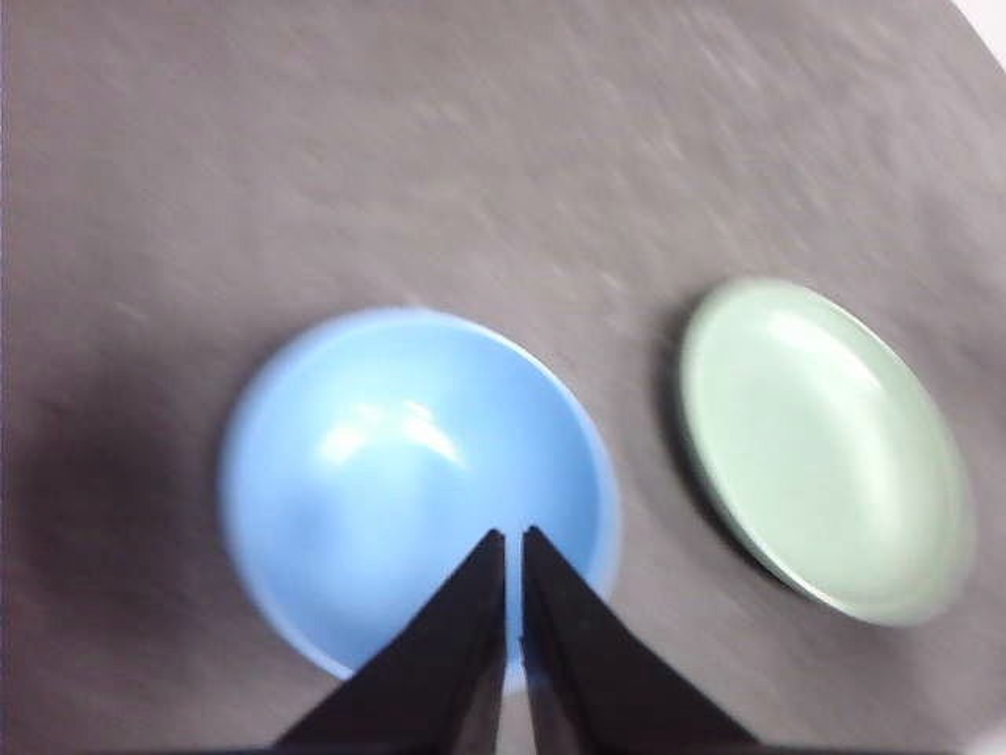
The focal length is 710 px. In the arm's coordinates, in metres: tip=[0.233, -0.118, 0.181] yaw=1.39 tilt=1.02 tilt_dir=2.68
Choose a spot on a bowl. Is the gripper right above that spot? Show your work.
Bowl: at (412, 478)
Where the gripper would land: (324, 711)
Error right in the image ≈ 0.021 m
Error up in the image ≈ 0.088 m
Image right, in the arm's axes = (cos(yaw), sin(yaw)) = (cos(1.39), sin(1.39)) = (0.180, 0.984)
Image up, in the arm's axes = (-sin(yaw), cos(yaw)) = (-0.984, 0.180)
Move = error right × image right + error up × image up = 0.021 × (0.180, 0.984) + 0.088 × (-0.984, 0.180) = (-0.083, 0.037) m
Target = tip + move = (0.233, -0.118) + (-0.083, 0.037) = (0.150, -0.081) m
Distance to move = √((-0.083)² + 0.037²) = 0.091 m
Lined up (within 0.02 m)? 0.091 ≥ 0.02, so no
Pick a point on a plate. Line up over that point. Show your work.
Plate: at (819, 445)
Where the gripper would land: (324, 711)
Error right in the image ≈ 0.265 m
Error up in the image ≈ 0.160 m
Image right, in the arm's axes = (cos(yaw), sin(yaw)) = (cos(1.39), sin(1.39)) = (0.180, 0.984)
Image up, in the arm's axes = (-sin(yaw), cos(yaw)) = (-0.984, 0.180)
Move = error right × image right + error up × image up = 0.265 × (0.180, 0.984) + 0.160 × (-0.984, 0.180) = (-0.110, 0.290) m
Target = tip + move = (0.233, -0.118) + (-0.110, 0.290) = (0.123, 0.172) m
Distance to move = √((-0.110)² + 0.290²) = 0.310 m
Lined up to begin with (within 0.02 m)? 0.310 ≥ 0.02, so no
